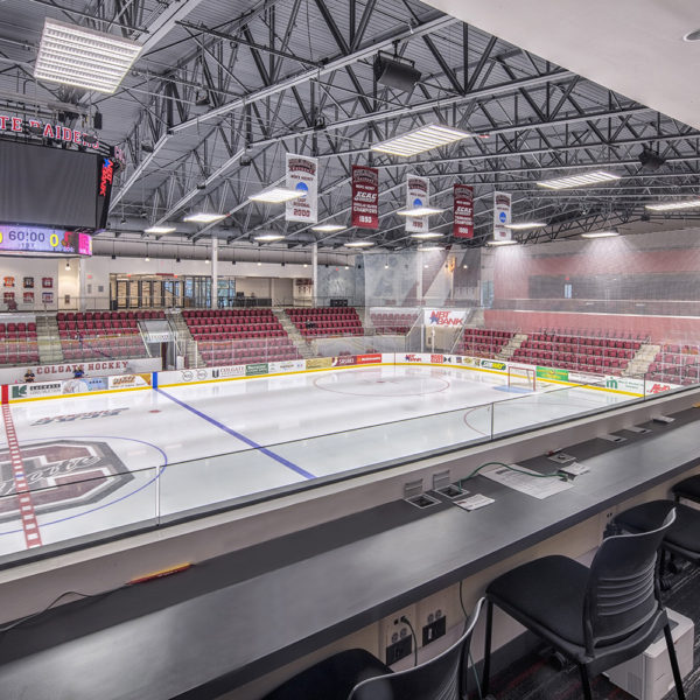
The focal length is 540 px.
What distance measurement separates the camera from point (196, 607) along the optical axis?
1937 mm

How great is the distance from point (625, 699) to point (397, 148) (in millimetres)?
8225

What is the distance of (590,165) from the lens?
15.8 meters

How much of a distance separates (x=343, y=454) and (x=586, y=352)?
53.6 feet

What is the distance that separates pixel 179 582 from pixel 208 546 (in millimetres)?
201

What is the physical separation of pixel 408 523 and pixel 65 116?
12.5 metres

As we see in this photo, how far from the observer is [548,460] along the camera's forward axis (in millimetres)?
3635

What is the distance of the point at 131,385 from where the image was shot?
15.7 metres

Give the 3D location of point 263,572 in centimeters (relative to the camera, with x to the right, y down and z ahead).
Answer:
(-35, 90, 218)

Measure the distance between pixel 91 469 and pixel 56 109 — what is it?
7.40 meters

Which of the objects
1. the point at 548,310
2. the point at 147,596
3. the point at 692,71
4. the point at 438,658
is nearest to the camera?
the point at 438,658

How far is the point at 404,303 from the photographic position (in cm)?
2414

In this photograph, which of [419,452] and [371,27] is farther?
[371,27]

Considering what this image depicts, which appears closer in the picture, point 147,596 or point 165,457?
point 147,596

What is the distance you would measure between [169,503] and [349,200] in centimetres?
2484

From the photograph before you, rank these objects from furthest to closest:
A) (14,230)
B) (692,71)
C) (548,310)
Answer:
(548,310), (14,230), (692,71)

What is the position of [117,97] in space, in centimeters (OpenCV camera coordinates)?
(-553, -600, 1283)

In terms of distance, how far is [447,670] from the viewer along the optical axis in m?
1.56

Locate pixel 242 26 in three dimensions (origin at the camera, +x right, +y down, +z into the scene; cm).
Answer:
(-185, -555, 927)

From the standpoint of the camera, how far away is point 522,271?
88.4 ft

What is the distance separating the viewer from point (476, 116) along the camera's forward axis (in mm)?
15023

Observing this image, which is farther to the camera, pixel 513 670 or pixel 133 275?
pixel 133 275

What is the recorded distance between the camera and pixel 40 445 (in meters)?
10.0
